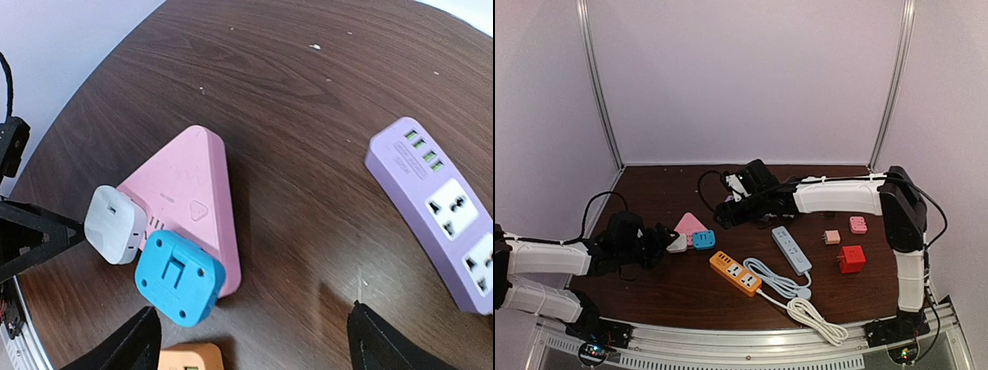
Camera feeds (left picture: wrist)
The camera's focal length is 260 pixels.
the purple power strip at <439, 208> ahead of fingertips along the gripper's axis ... 6.7 cm
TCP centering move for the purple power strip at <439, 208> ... Right 13.0 cm; up 1.1 cm
